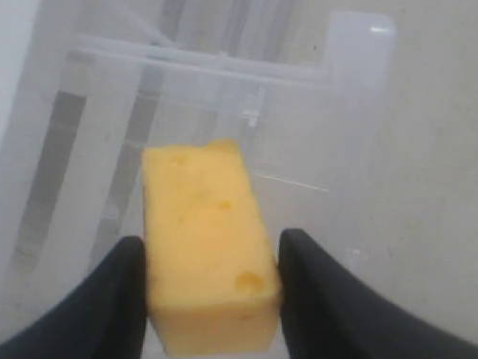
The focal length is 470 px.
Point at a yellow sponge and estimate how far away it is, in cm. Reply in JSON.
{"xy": [205, 244], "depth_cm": 12.4}
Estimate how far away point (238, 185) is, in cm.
14.3
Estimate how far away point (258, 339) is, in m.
0.12
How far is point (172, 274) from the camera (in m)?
0.12
